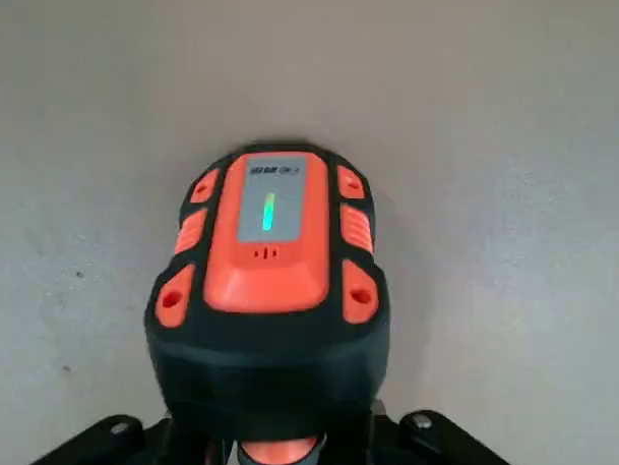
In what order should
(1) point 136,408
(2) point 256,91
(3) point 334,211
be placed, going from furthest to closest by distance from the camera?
(1) point 136,408, (2) point 256,91, (3) point 334,211

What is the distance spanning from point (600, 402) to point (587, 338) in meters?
0.038

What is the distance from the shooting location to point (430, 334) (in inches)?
7.26

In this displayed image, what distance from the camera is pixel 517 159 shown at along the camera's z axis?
0.161 m

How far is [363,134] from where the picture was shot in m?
0.160

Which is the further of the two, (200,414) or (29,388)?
(29,388)

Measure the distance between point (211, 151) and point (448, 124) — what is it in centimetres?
9.7

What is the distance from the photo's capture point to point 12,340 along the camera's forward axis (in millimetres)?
191

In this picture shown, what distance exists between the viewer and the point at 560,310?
0.588 ft

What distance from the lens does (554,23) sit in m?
0.146

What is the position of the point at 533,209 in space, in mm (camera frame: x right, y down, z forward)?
(94, -10, 166)

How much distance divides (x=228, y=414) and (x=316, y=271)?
0.141ft

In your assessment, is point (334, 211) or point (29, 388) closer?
point (334, 211)

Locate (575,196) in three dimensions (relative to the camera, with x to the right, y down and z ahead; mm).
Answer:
(111, -15, 164)

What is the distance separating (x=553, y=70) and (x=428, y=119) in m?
0.049

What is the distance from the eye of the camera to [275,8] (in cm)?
14.7

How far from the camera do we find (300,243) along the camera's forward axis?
0.380 ft

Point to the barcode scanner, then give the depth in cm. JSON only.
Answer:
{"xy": [268, 286], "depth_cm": 10.5}
